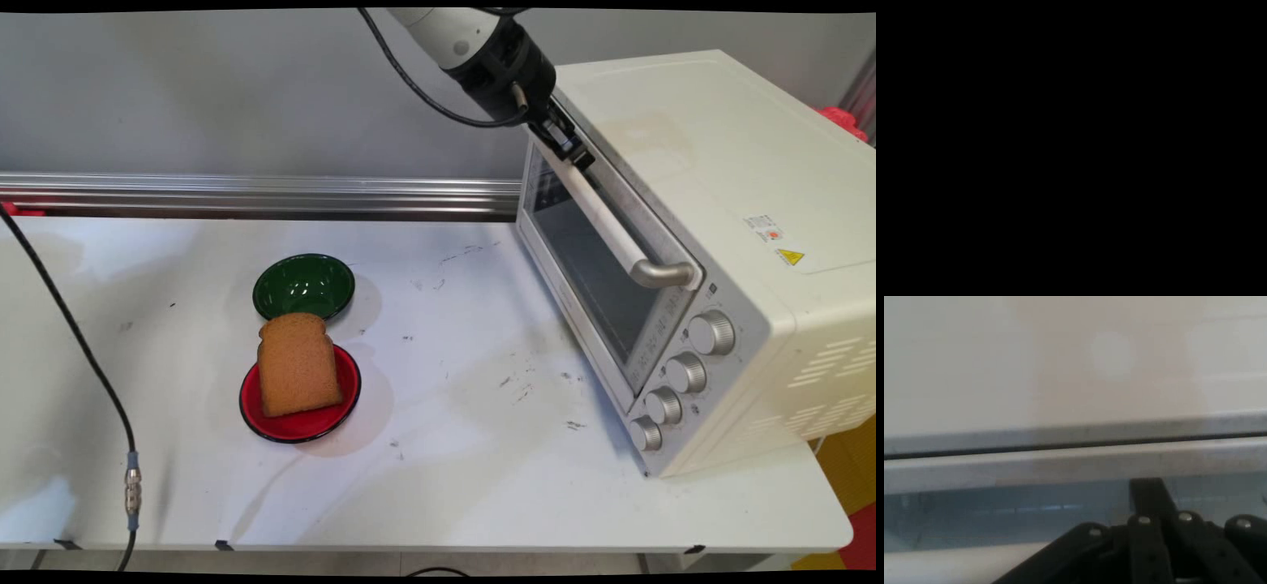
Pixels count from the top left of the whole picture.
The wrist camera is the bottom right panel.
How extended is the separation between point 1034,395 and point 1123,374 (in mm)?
42

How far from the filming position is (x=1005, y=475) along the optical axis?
0.216 m

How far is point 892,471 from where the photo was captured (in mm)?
210

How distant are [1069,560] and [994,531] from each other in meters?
0.365

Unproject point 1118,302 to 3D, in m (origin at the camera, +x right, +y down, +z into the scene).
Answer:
(0.022, -0.069, 0.231)

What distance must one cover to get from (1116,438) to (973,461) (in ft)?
0.217

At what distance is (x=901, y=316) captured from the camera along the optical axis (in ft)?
0.756

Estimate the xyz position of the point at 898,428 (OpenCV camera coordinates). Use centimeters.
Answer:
(-7.7, -0.5, 20.1)

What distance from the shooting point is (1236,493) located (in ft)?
1.605

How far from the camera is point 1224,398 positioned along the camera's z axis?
8.04 inches

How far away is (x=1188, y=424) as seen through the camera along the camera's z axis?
0.669 ft

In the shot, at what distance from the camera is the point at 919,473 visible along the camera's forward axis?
212 millimetres

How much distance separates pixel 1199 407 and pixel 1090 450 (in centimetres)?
5.2

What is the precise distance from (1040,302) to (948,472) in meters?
0.096

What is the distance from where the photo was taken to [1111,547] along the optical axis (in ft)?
0.430

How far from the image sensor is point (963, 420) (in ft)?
0.664

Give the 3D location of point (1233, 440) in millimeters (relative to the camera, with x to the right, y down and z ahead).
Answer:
(72, 0, 212)

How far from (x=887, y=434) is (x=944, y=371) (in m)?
0.039
